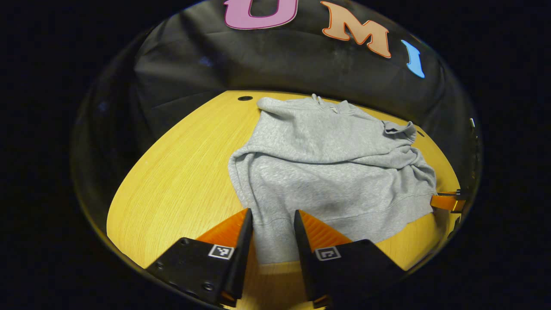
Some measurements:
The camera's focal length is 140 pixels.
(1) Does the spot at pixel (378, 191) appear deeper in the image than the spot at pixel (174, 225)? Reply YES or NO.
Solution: YES
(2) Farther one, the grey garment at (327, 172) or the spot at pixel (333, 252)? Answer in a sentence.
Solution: Between the grey garment at (327, 172) and the spot at pixel (333, 252), the greater distance from the camera belongs to the grey garment at (327, 172).
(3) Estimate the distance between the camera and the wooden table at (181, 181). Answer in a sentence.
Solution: Seen from the camera, the wooden table at (181, 181) lies at a depth of 16.5 cm.
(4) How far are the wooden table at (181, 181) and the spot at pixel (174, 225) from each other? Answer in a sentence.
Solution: A straight line from the wooden table at (181, 181) to the spot at pixel (174, 225) would be 7.7 cm long.
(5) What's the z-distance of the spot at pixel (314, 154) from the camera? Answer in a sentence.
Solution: The spot at pixel (314, 154) appears at a camera distance of 18.9 cm.
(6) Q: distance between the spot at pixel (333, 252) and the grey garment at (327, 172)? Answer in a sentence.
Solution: From the spot at pixel (333, 252) to the grey garment at (327, 172) it is 13.0 cm.
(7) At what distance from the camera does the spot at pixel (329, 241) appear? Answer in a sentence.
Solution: In this image, the depth of the spot at pixel (329, 241) is roughly 7.3 cm.
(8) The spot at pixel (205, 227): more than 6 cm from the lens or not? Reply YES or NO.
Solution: YES
